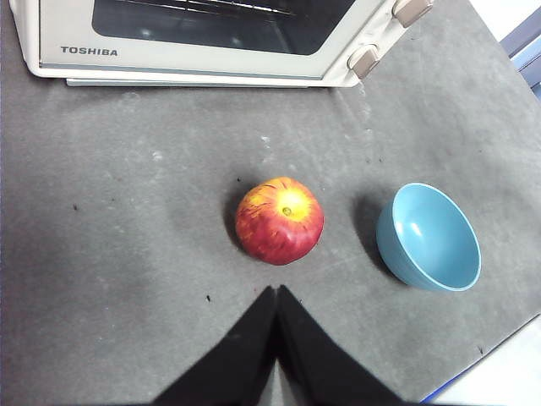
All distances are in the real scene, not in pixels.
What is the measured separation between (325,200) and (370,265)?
87 millimetres

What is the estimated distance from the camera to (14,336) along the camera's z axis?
0.813 ft

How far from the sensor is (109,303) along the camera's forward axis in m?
0.283

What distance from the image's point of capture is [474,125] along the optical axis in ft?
2.260

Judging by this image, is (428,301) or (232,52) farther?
(428,301)

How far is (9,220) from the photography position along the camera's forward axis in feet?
0.906

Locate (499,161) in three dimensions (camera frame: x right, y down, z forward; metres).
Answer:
(0.387, -0.074, 0.672)

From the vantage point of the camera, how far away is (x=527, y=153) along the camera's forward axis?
74.0 cm

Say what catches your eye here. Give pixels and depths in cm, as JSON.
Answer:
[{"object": "apple", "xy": [280, 220], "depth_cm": 30.8}, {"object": "bowl", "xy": [429, 238], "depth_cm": 46.3}]

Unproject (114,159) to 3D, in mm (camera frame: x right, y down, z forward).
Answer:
(-141, -38, 335)

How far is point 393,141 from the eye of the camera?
1.802 ft

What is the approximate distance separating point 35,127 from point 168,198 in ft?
0.392

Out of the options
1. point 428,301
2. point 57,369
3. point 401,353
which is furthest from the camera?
point 428,301

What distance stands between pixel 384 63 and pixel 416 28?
197 mm

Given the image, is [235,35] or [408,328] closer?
[235,35]

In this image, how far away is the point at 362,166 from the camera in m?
0.491

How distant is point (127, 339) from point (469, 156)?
578mm

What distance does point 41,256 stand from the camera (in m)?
0.276
